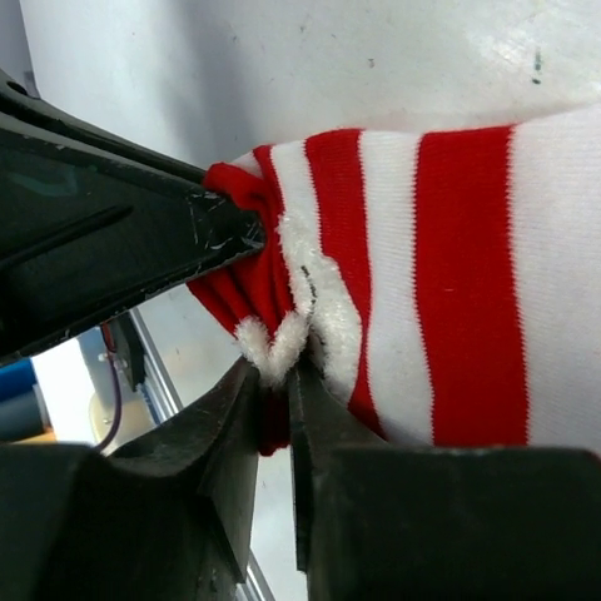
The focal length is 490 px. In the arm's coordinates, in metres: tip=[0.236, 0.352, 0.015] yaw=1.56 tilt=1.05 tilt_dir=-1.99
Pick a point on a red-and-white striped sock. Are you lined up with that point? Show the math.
Red-and-white striped sock: pixel (483, 281)
Where the gripper would land if lowered straight down: (298, 351)
Error right in the picture ~ 0.061 m
Error up in the picture ~ 0.054 m
Picture right, in the arm's axes = (cos(yaw), sin(yaw)) = (cos(1.56), sin(1.56)) = (0.011, 1.000)
Picture up, in the arm's axes = (-sin(yaw), cos(yaw)) = (-1.000, 0.011)
Move = error right * picture right + error up * picture up = 0.061 * (0.011, 1.000) + 0.054 * (-1.000, 0.011) = (-0.053, 0.062) m
Target = tip + move = (0.236, 0.352) + (-0.053, 0.062) = (0.183, 0.414) m
Length of the move = sqrt((-0.053)**2 + 0.062**2) = 0.082 m
Lined up (within 0.02 m)? 0.082 >= 0.02, so no
